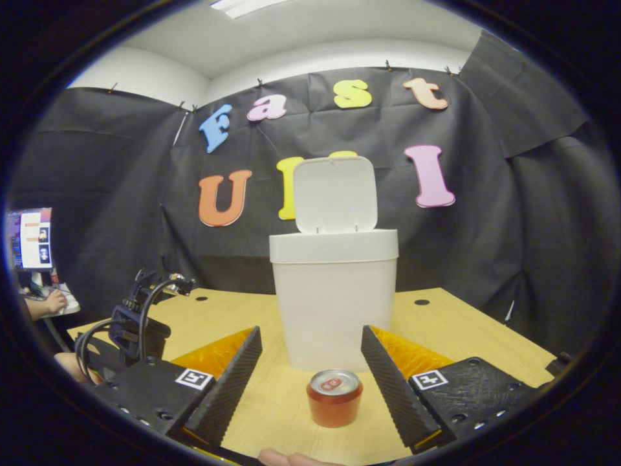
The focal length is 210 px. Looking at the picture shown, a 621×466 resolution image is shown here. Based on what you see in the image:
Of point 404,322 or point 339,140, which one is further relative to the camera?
point 339,140

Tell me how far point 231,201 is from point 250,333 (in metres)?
0.88

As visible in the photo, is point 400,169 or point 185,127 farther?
point 185,127

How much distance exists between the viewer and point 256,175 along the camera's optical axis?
34.87 inches

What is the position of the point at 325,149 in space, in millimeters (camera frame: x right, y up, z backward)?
(59, 400, -812)

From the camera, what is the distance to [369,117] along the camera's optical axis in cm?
76.7

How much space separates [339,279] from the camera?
10.93 inches

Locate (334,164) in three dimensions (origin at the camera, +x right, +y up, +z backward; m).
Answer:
(0.054, 0.178, -0.444)

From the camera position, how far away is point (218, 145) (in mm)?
954

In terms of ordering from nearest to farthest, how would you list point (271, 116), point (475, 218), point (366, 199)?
point (366, 199) → point (475, 218) → point (271, 116)

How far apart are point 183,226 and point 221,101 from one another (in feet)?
3.07

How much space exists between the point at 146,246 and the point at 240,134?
32.75 inches

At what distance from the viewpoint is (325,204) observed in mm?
457

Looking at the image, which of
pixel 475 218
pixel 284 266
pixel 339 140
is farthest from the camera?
pixel 339 140

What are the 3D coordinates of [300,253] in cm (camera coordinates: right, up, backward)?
(-1.4, -3.2, -28.5)

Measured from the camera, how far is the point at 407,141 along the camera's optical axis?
27.97 inches

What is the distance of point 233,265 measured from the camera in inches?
35.01

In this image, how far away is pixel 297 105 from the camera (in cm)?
86.7

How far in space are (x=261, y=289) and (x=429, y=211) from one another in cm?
78.0

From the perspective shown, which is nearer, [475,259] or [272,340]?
[272,340]

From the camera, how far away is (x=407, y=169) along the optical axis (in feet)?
2.32

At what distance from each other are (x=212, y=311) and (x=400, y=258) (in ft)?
2.38

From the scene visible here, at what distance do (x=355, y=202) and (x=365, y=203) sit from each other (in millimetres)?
22
